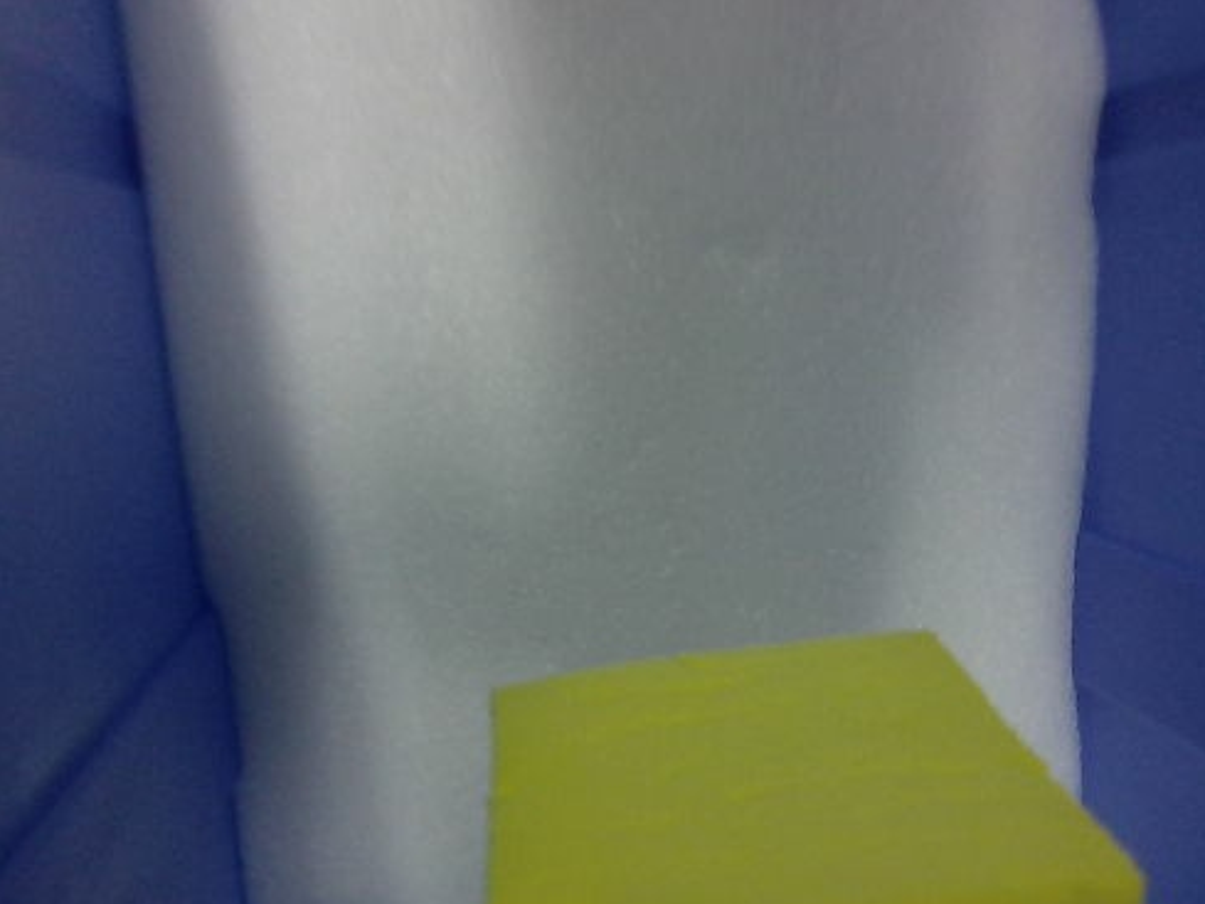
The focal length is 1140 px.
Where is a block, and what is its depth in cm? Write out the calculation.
Location: (792, 868)
Endpoints: (489, 867), (1134, 867)
Apparent size = 1134 - 489 = 645 px
Real size ≈ 6.5 cm
Depth = focal length * real size / apparent size = 1140 * 6.5 / 645 = 11.5 cm
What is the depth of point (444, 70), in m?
0.20
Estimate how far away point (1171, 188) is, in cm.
20.0
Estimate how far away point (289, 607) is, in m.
0.21
